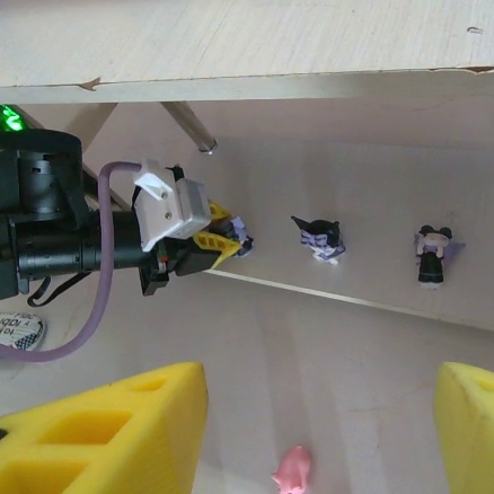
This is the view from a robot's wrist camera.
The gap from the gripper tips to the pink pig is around 38.6 cm.
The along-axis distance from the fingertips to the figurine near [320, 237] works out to 32.2 cm.
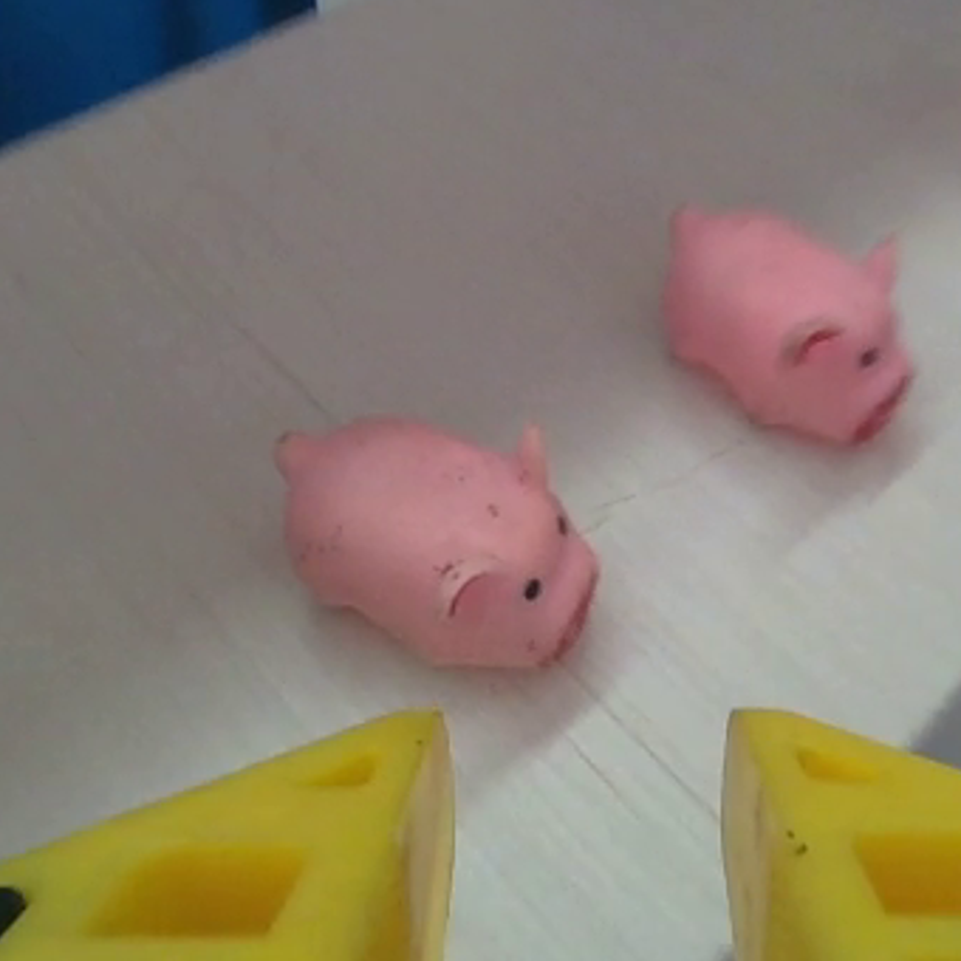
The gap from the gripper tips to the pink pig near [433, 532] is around 6.2 cm.
